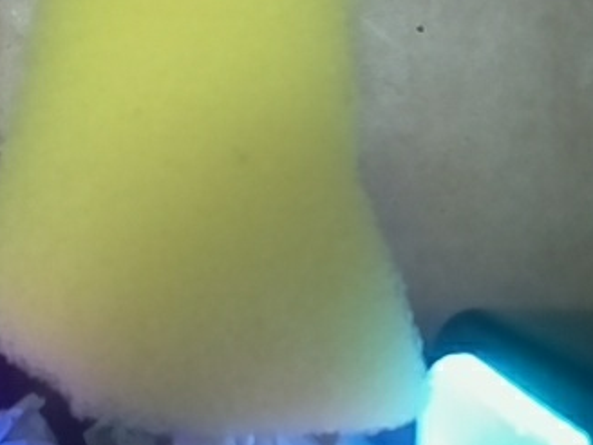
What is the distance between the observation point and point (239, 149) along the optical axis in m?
0.05

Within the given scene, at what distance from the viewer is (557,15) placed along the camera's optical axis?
7.9 centimetres

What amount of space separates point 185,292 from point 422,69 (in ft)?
0.15

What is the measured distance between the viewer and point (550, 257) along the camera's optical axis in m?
0.09

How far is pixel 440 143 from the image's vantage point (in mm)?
80

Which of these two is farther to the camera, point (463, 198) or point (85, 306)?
point (463, 198)

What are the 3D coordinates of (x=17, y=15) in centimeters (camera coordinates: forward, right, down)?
(6.8, -3.5, -2.6)

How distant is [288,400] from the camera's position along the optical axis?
0.05 meters

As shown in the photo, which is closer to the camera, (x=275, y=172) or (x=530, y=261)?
(x=275, y=172)

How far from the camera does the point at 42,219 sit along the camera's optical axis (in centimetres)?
4.7

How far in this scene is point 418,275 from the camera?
83 mm

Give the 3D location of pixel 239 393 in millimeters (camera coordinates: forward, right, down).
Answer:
(51, -5, 14)

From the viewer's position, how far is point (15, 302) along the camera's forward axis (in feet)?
0.16

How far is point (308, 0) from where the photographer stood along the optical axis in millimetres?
51

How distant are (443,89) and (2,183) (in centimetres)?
5.6

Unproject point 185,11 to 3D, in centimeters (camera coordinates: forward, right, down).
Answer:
(4.7, -0.9, -1.7)

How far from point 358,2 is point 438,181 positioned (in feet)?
0.08

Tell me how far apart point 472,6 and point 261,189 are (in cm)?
4.4

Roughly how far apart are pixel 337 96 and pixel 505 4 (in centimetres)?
3.7

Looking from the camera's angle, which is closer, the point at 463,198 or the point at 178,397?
the point at 178,397
